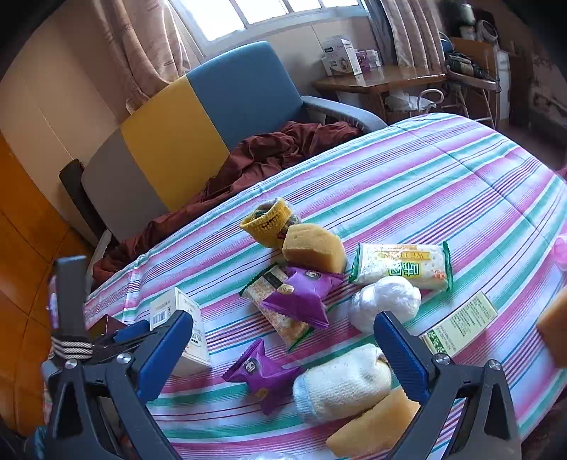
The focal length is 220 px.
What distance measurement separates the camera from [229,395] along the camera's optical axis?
186 mm

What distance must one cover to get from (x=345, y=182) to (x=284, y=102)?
25.74 inches

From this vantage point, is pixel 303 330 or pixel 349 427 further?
pixel 303 330

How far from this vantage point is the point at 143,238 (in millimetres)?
464

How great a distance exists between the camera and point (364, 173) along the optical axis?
12.92 inches

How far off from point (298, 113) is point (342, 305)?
846 mm

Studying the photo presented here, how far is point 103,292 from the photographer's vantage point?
17.36 inches

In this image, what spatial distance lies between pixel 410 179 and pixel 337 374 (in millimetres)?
293

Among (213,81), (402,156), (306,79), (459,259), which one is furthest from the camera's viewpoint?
(306,79)

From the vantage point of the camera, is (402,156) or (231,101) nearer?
(402,156)

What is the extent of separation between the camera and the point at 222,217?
1.288 feet

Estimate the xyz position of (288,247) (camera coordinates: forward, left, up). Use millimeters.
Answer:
(211, -6, -1)

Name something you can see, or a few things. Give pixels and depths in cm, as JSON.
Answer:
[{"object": "white sock roll", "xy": [342, 383], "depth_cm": 12.2}]

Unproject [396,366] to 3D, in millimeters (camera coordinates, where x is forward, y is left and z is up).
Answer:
(81, -53, -56)

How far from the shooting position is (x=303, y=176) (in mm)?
380

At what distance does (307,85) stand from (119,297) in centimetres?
127.6

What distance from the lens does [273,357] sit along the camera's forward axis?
20.1 centimetres

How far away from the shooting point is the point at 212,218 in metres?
0.408
